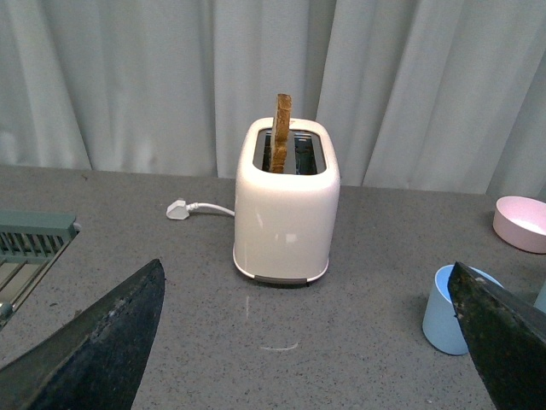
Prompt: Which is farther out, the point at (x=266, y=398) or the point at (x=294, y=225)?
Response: the point at (x=294, y=225)

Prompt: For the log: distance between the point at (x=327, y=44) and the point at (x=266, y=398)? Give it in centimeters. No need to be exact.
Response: about 54 centimeters

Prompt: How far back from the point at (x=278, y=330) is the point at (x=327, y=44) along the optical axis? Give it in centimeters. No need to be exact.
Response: about 16 centimeters

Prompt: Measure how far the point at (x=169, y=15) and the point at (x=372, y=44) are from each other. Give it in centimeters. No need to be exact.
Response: about 34 centimeters

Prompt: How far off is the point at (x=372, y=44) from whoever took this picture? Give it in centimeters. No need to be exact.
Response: about 57 centimeters

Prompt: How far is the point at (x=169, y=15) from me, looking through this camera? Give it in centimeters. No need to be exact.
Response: about 56 centimeters

